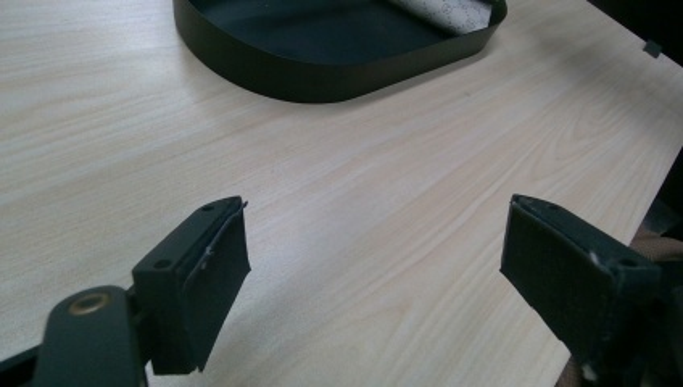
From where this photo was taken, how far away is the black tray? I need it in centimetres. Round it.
24 cm.
